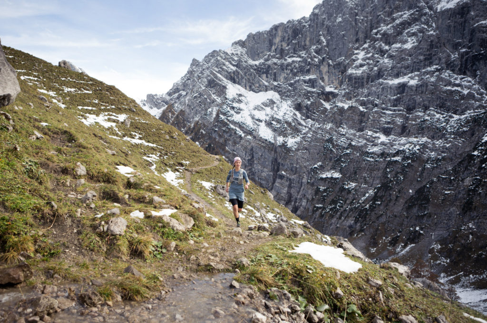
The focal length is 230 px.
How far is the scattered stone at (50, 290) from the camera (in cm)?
396.9
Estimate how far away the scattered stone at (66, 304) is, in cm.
376.2
